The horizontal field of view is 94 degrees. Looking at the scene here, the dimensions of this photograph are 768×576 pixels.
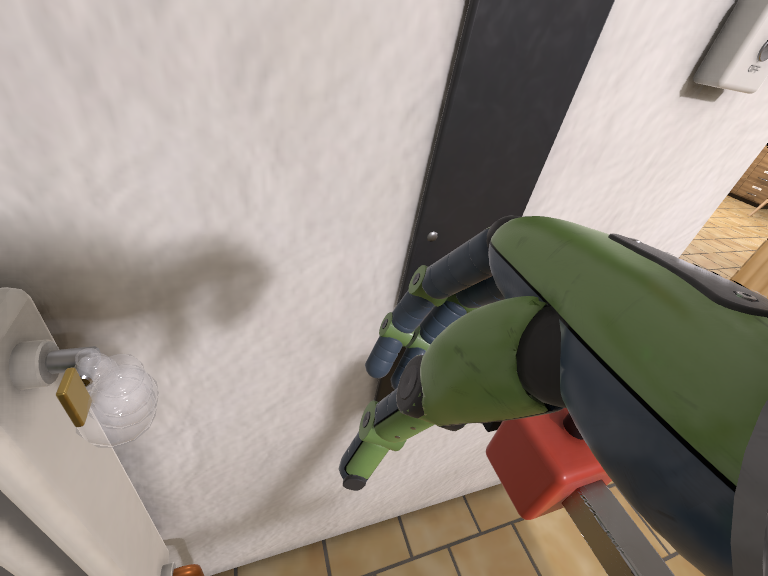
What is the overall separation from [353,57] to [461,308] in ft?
0.76

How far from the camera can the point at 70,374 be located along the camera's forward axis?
25.1 cm

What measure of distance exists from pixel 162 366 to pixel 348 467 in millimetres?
360

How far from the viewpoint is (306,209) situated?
1.180 ft

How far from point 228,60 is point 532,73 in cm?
26.4

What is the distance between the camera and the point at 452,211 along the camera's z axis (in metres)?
0.40

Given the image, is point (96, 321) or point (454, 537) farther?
point (454, 537)

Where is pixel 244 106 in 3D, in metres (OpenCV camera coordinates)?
(-0.112, -0.145, 0.288)

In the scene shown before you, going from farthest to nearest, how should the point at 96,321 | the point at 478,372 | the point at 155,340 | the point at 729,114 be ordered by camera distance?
the point at 729,114
the point at 155,340
the point at 96,321
the point at 478,372

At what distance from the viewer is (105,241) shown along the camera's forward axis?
1.042 feet

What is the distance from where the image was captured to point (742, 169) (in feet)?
1.79

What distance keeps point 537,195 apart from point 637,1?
194mm

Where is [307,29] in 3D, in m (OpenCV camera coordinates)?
(-0.057, -0.194, 0.271)

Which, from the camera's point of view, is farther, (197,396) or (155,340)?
(197,396)

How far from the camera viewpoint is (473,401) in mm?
91

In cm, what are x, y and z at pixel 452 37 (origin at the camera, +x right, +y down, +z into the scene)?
(5.8, -21.3, 30.6)

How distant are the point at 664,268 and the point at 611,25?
1.325 ft

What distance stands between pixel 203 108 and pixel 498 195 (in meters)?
0.30

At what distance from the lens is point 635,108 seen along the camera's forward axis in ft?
1.35

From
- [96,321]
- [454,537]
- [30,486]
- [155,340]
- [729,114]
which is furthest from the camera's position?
[454,537]

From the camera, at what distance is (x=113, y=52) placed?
24.4 centimetres

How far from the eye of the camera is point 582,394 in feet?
0.21

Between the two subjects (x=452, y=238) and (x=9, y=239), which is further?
(x=452, y=238)
